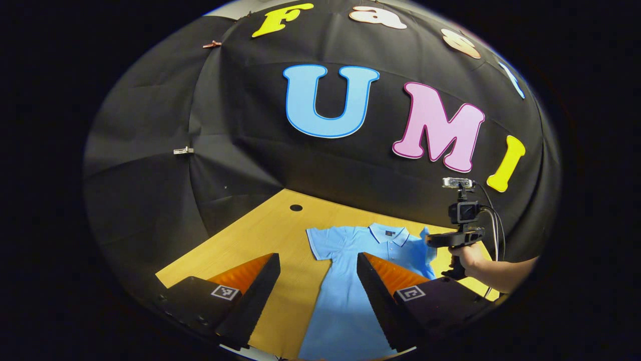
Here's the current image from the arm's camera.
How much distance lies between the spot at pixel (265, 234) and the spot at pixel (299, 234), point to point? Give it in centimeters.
10.6
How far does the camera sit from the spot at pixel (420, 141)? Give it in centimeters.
42.7
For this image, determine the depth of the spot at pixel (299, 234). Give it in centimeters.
47.3
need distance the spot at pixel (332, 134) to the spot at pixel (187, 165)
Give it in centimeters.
61.9
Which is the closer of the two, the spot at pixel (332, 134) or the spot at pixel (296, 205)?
spot at pixel (332, 134)
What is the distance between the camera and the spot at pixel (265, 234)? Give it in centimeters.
44.4
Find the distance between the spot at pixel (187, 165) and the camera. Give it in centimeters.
50.7
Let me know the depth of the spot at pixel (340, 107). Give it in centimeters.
45.9
